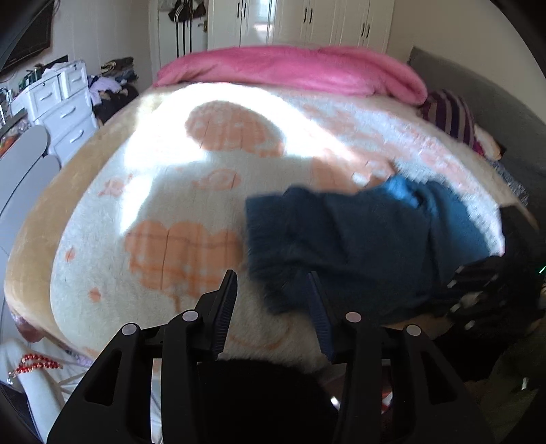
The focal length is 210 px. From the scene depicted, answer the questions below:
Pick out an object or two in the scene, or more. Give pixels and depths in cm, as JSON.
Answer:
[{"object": "bed", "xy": [170, 170], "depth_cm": 30.0}]

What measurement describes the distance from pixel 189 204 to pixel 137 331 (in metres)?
0.21

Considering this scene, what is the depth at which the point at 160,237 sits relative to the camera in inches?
8.58

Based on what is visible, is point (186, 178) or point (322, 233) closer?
point (322, 233)

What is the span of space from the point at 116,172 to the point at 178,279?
0.25m

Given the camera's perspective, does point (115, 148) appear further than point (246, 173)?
Yes

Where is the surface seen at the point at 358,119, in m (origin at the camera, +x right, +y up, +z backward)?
(0.271, 0.329, -0.551)

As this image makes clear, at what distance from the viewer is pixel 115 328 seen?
151 millimetres

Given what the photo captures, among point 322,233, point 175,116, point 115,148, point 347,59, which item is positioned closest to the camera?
point 322,233

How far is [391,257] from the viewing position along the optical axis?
0.21 m

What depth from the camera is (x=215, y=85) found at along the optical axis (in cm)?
59.8

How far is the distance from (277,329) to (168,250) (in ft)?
0.46

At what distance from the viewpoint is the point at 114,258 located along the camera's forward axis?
18.8 centimetres

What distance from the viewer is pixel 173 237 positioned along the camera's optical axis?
0.22 m

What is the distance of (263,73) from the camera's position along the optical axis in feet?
2.28

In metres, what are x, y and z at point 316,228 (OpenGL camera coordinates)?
(0.042, -0.003, -0.192)

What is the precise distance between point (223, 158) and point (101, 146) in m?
0.35

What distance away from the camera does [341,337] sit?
68mm
